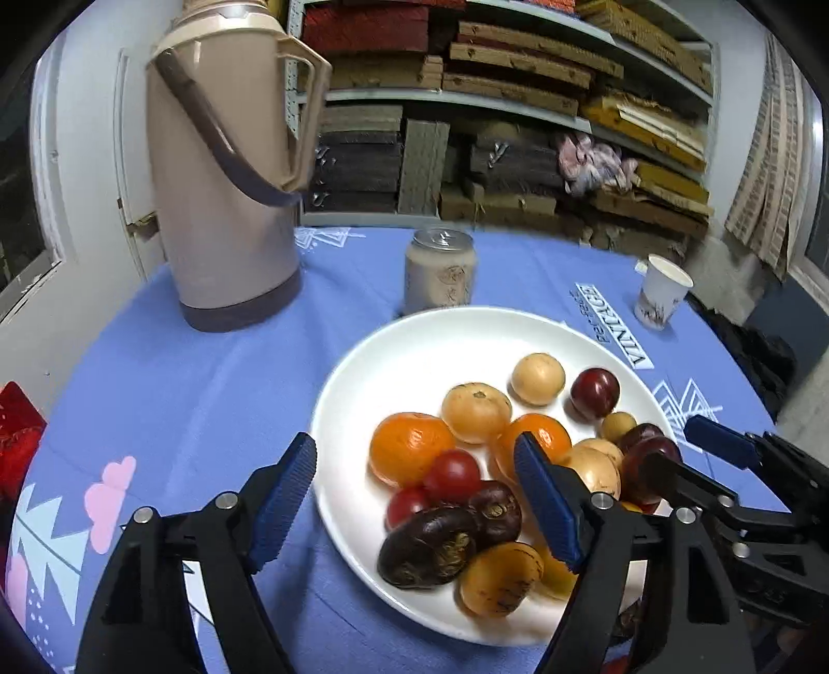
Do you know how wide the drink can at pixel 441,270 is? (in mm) 60 mm or so.
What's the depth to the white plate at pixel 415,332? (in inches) The camera is 10.0 in from the white plate at pixel 415,332.
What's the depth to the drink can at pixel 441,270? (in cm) About 25.3 cm from the camera.
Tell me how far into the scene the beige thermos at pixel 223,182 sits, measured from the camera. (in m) Looks like 0.201 m.
